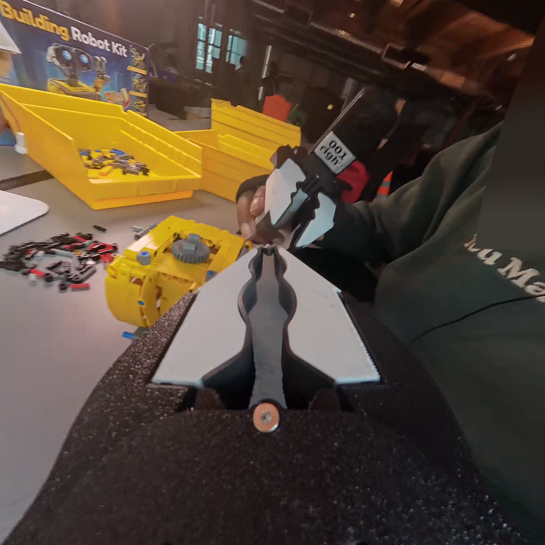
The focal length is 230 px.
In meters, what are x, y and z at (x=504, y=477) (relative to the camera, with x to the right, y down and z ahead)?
(0.155, 0.136, 0.152)

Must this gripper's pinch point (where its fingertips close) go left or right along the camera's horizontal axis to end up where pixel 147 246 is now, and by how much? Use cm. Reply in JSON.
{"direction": "left", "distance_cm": 9.2}

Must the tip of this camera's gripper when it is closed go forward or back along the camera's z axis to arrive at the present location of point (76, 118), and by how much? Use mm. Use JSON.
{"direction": "forward", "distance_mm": 327}

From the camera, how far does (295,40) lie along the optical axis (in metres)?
4.316

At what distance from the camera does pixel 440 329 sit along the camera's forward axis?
0.722 ft

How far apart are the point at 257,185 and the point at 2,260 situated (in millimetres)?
283

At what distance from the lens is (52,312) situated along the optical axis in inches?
8.52

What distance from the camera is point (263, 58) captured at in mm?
4303

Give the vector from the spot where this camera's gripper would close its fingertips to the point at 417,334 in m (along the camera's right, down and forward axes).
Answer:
(0.150, 0.079, 0.085)

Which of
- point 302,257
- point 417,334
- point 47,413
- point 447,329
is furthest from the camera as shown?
point 302,257

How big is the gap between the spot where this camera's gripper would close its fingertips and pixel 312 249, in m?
0.281

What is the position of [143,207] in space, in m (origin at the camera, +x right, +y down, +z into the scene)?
(-0.232, -0.118, 0.411)

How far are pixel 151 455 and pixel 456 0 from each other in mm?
4672

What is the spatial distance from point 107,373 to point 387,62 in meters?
6.191

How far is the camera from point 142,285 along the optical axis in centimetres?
15.8

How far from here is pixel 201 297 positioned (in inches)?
3.68

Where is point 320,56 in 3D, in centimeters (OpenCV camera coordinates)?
(94.6, -421.5, 447.0)

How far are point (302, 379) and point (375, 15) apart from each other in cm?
651.3

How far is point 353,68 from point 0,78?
19.249 ft

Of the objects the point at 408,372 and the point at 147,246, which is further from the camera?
the point at 147,246

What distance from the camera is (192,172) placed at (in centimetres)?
47.0

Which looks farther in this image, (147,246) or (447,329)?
(447,329)

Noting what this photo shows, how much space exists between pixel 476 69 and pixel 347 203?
6435mm

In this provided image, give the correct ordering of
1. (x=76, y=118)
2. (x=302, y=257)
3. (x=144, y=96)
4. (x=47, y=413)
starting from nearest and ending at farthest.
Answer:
(x=47, y=413) < (x=302, y=257) < (x=76, y=118) < (x=144, y=96)

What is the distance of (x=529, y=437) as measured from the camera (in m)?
0.147

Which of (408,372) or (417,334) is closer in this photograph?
(408,372)

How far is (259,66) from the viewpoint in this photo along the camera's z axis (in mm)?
4332
